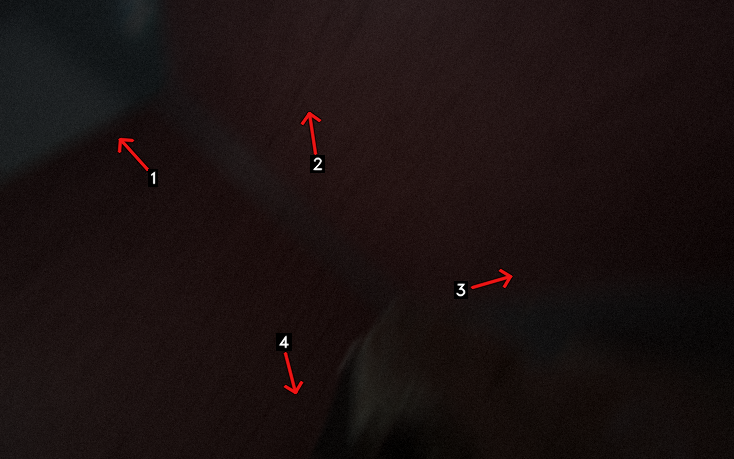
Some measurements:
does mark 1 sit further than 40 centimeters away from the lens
Yes.
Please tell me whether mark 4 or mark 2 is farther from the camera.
Looks like mark 4.
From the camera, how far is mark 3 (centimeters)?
Roughly 59.4 centimeters.
